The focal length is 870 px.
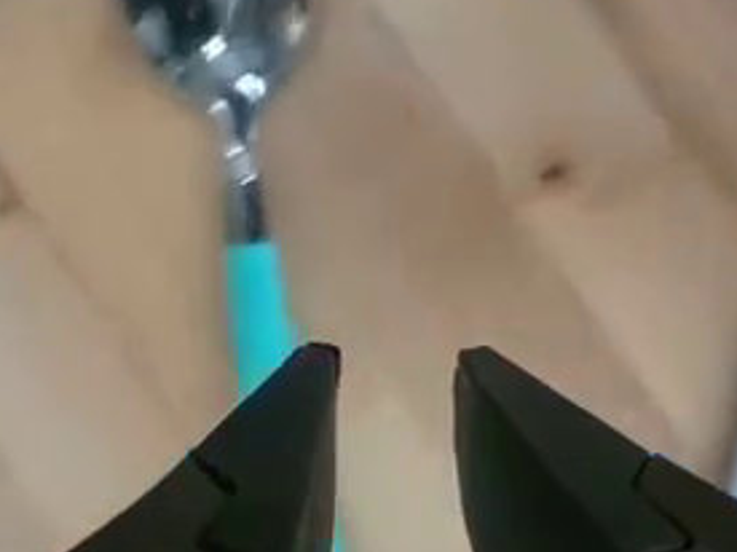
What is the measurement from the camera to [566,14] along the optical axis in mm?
169

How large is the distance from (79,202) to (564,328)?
0.109m

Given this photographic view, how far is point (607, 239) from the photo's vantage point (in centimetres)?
17.8

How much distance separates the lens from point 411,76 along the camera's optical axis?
176 millimetres

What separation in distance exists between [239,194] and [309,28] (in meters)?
0.037

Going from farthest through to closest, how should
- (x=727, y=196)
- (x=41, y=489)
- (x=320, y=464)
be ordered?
(x=41, y=489) → (x=727, y=196) → (x=320, y=464)

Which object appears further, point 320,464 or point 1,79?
point 1,79

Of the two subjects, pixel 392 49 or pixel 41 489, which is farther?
pixel 41 489

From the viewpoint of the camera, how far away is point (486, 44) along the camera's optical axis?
0.565 ft

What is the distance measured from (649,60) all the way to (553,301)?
0.051 m

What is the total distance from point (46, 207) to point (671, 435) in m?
0.144

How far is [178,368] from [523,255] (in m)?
0.081

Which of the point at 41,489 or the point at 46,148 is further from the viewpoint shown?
the point at 41,489

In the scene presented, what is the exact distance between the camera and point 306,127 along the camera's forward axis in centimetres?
18.1

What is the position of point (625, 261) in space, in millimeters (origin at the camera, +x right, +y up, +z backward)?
(51, 3, -178)

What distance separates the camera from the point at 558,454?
0.255 feet

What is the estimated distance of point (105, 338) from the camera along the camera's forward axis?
0.654 ft

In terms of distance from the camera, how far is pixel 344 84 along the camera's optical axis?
178mm

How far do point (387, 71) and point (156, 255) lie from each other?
2.56 inches

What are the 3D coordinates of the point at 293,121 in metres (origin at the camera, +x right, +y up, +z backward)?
(-0.016, 0.032, -0.181)

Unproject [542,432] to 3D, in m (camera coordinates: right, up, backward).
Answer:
(0.016, -0.014, -0.082)

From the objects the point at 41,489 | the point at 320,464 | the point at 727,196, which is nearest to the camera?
the point at 320,464

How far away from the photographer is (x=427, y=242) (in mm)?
183
